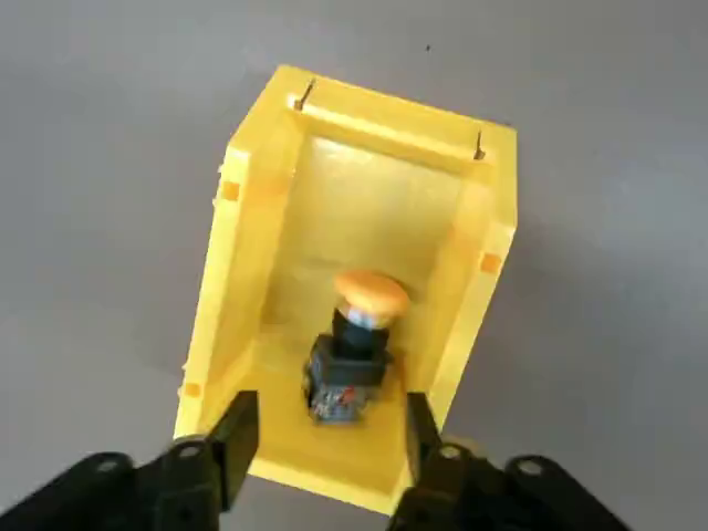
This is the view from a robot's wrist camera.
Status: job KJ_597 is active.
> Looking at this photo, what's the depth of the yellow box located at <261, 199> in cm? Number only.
19.0
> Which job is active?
The active job is KJ_597.
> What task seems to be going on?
The gripper seems to be picking an item from a bin or placing it there.
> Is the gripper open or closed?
The gripper is open.
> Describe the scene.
A yellow plastic bin sits on a plain grey surface. Inside it is a small dark object with a rounded orange top, resembling a push button switch. Two black gripper fingers reach in from the bottom of the view.
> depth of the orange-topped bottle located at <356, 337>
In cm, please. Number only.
22.3
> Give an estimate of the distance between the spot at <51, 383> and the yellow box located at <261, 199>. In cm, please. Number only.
20.6
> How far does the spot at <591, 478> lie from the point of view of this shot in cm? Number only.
26.7
